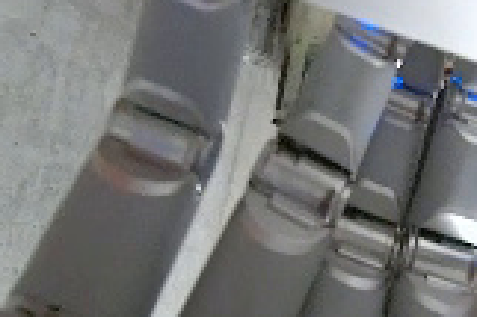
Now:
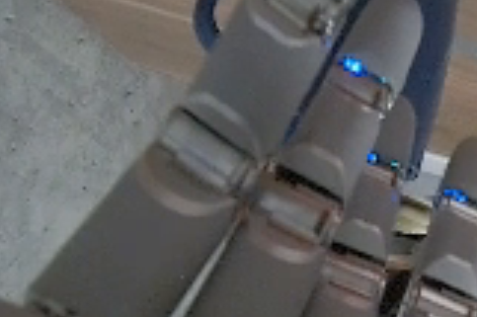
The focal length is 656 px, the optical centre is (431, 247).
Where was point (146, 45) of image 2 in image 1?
out of view
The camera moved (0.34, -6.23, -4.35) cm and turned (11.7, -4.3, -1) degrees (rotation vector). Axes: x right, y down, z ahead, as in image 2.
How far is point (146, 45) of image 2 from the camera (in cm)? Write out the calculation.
Same point in image 1: out of view, so can't triangulate
Estimated depth: about 62.6 cm
